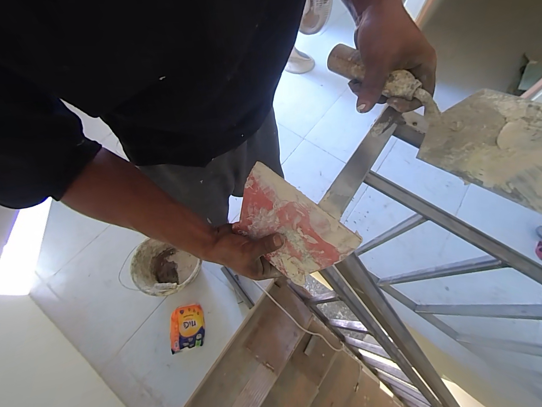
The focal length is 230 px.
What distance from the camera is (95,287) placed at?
3.602 feet

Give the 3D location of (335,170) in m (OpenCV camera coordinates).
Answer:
(0.402, -0.203, 1.440)

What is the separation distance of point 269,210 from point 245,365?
1063 millimetres

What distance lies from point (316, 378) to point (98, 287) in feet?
3.86

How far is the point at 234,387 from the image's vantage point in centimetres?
103.9

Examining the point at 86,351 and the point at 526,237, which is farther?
the point at 526,237

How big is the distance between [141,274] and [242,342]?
56.8 cm

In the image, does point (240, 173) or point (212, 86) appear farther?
point (240, 173)

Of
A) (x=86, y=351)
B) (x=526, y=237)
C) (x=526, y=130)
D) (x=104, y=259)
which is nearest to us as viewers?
(x=526, y=130)

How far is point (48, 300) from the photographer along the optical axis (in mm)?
1037

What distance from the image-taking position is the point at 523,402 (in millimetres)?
1003

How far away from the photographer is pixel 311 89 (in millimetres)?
1695

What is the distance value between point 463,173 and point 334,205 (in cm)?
13.9

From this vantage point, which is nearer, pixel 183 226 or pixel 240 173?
pixel 183 226

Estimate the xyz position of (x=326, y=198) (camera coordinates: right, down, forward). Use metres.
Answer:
(0.075, -0.007, 0.311)

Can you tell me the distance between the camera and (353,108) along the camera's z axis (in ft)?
5.50

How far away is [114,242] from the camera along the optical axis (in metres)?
1.18

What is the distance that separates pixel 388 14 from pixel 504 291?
1.54 metres

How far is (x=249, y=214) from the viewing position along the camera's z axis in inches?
13.79

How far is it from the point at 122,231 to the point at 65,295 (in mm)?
354

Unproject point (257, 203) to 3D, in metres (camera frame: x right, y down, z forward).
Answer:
(-0.019, 0.000, 0.340)

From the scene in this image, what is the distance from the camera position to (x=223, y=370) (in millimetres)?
1064

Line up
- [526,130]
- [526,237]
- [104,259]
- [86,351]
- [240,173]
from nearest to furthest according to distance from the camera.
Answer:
[526,130]
[240,173]
[86,351]
[104,259]
[526,237]
